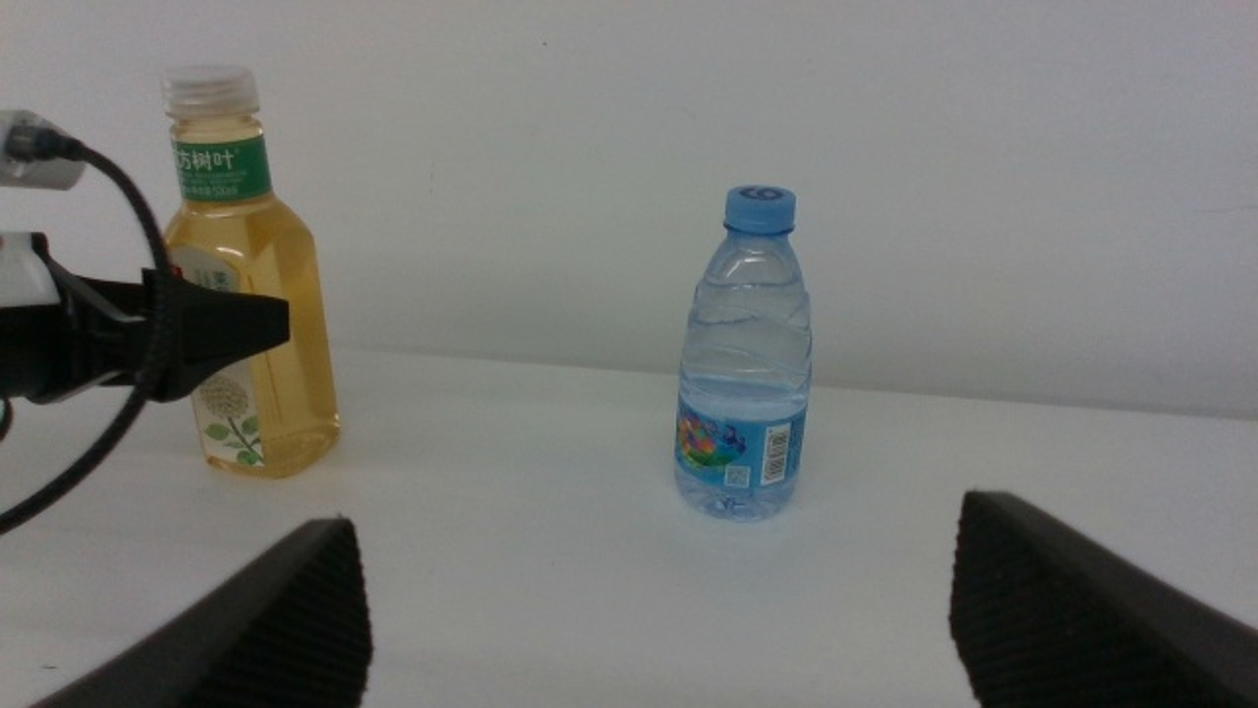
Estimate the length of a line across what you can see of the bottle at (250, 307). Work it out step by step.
Actual span ≈ 21.0 cm
Opposite edges: (212, 68), (277, 476)
Span in pixels = √((277 - 212)² + (476 - 68)²) = 413 px
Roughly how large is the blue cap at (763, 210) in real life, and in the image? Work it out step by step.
Actual span ≈ 3.3 cm
Opposite edges: (726, 210), (795, 210)
Span in pixels = 795 - 726 = 69 px
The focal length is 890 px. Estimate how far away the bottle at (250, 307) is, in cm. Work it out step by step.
Depth = focal length · actual span / span in pixels = 890 · 21.0 / 413 = 45.3 cm
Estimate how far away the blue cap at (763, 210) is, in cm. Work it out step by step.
Depth = focal length · actual span / span in pixels = 890 · 3.3 / 69 = 42.6 cm
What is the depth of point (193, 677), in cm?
8.0
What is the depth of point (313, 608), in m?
0.103
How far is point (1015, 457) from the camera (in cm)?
54.6
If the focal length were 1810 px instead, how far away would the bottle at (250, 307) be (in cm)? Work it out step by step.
Depth = focal length · actual span / span in pixels = 1810 · 21.0 / 413 = 92.0 cm
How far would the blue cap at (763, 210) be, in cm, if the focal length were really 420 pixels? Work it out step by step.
Depth = focal length · actual span / span in pixels = 420 · 3.3 / 69 = 20.1 cm
